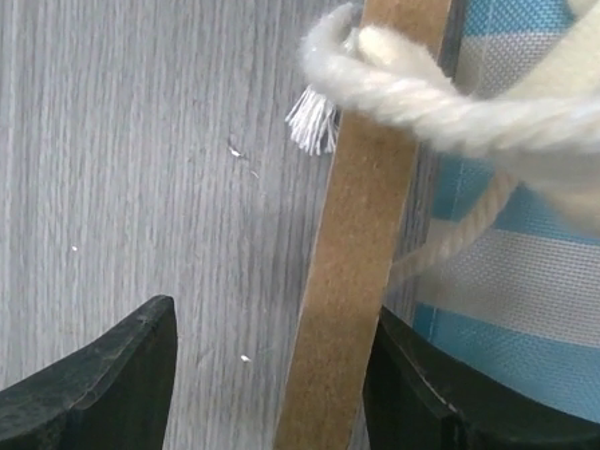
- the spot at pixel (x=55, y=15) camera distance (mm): 212
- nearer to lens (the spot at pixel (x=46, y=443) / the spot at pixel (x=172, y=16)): spot at pixel (x=46, y=443)
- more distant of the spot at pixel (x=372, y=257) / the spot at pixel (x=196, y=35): spot at pixel (x=196, y=35)
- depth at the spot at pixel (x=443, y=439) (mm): 76
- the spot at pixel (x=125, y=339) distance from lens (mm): 111
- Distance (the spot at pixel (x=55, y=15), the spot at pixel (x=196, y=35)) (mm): 53
